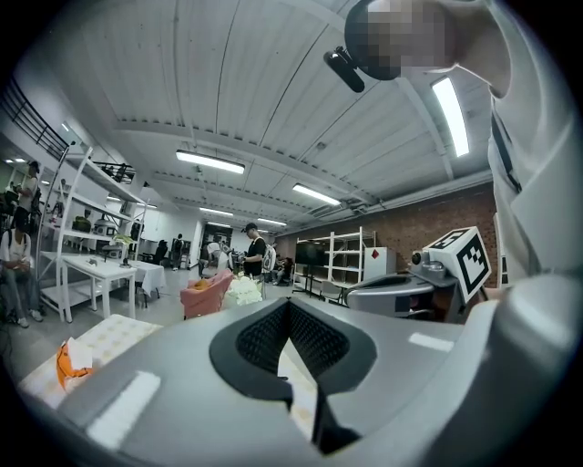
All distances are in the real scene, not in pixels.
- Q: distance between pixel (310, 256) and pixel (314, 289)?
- approx 1.19 m
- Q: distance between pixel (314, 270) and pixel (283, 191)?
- approx 3.02 m
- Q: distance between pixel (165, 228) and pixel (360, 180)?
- approx 7.04 m
